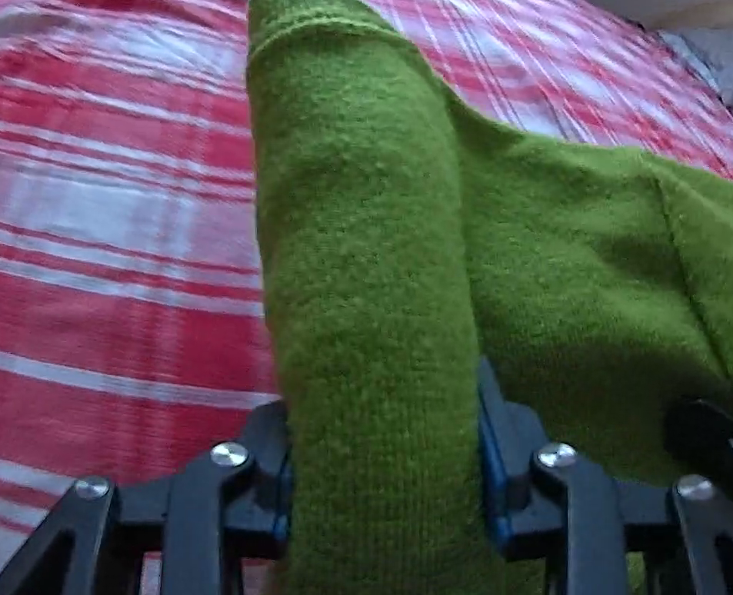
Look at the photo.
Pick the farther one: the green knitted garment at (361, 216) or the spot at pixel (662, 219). The spot at pixel (662, 219), it's more distant.
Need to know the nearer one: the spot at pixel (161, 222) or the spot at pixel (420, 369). I'd say the spot at pixel (420, 369).
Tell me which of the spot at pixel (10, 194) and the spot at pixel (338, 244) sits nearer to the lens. It's the spot at pixel (338, 244).
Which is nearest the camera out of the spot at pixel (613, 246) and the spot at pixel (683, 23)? The spot at pixel (613, 246) is nearer.
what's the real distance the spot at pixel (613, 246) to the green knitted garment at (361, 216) My estimate is 10.2 cm.
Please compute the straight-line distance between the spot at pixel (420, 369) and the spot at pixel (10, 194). Roughly 21.4 cm in a straight line.
